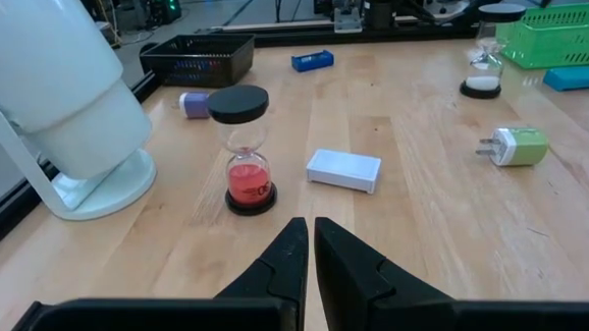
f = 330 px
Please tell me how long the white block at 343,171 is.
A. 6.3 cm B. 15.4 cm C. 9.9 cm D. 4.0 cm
A.
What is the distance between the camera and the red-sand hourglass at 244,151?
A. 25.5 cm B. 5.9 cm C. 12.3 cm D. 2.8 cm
A.
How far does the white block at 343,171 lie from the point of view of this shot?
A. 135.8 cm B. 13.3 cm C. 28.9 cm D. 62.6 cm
C.
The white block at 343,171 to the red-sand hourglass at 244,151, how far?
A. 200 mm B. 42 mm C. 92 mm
C.
